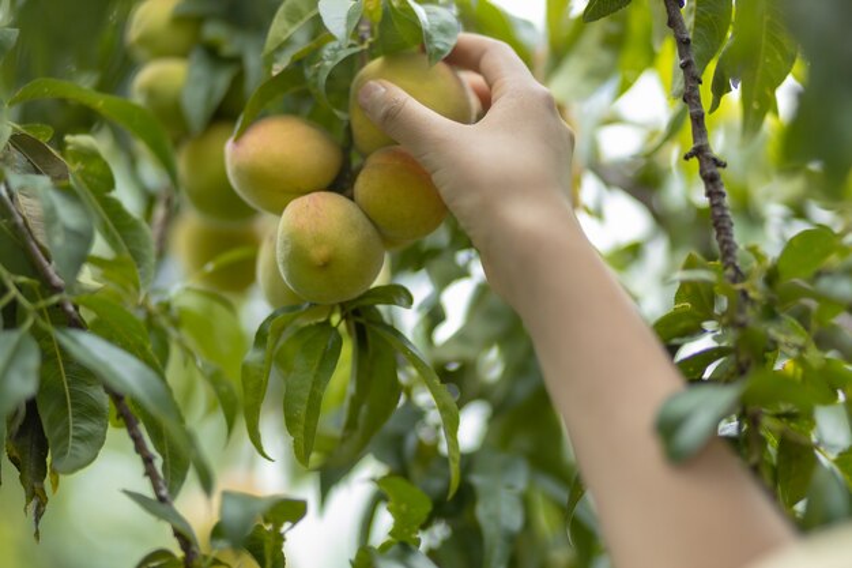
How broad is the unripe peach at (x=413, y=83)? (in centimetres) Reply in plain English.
Somewhere near 6.0 cm.
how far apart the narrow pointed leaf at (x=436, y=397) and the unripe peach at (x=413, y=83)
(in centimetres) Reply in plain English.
About 16.4 cm, straight-line.
